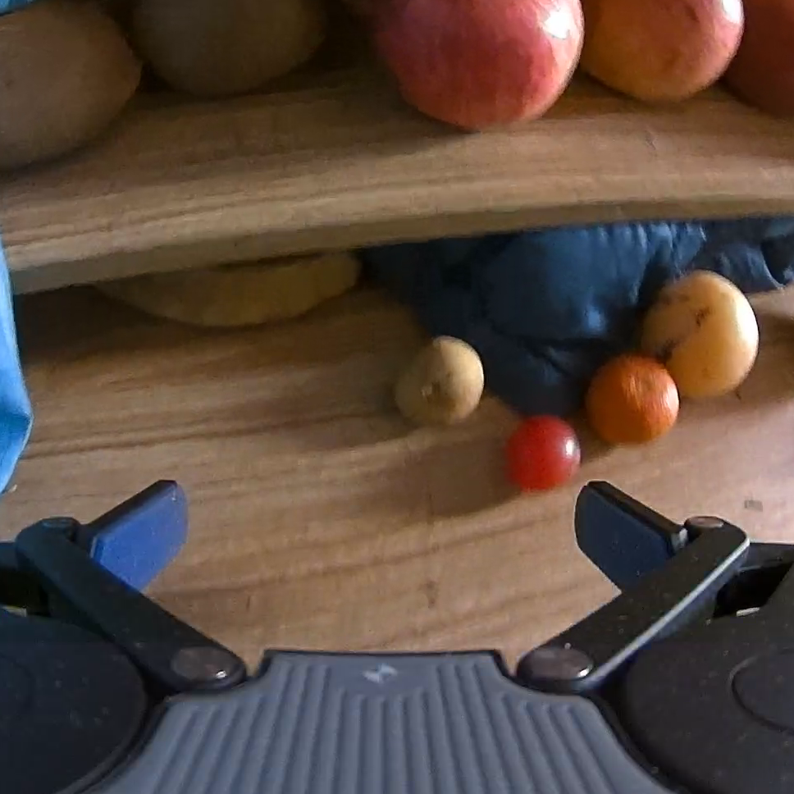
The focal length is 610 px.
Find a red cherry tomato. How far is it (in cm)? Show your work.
Location: (543, 453)
Edge pixels: (535, 416), (548, 490)
Apparent span = √((548 − 535)² + (490 − 416)²) = 75 px
Actual span ≈ 2.4 cm
Depth = focal length × actual span ÷ apparent span = 610 × 2.4 ÷ 75 = 19.5 cm
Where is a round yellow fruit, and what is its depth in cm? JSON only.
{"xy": [700, 334], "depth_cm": 19.3}
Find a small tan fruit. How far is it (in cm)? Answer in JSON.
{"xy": [440, 378], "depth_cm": 18.9}
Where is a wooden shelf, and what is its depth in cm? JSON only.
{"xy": [376, 180], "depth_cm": 16.9}
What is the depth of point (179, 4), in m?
0.150
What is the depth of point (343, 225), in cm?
16.4
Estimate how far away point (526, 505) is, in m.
0.193
